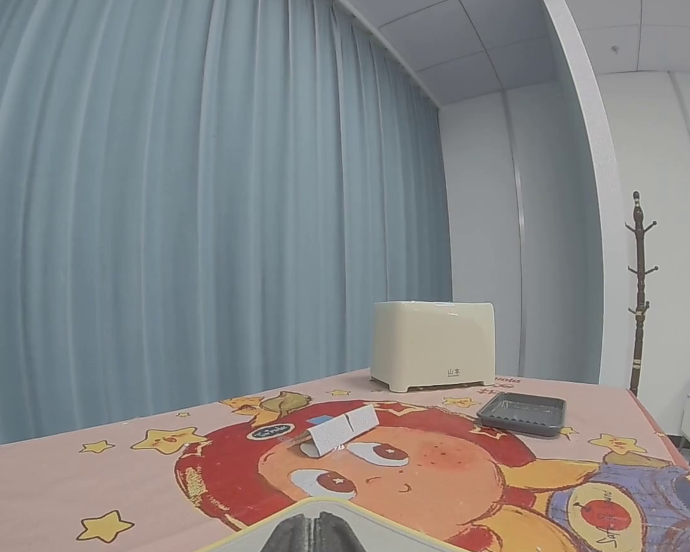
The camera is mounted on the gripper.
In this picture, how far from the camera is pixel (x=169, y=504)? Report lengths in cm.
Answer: 17.3 centimetres or so.
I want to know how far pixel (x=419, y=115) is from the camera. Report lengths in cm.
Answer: Roughly 265.0 centimetres from the viewpoint.
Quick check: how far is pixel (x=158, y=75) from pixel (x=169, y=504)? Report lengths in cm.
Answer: Approximately 121.7 centimetres.
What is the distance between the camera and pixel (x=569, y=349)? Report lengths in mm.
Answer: About 2226 millimetres.
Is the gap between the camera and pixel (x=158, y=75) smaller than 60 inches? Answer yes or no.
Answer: yes
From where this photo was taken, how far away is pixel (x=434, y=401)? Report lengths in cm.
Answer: Depth: 48.2 centimetres.
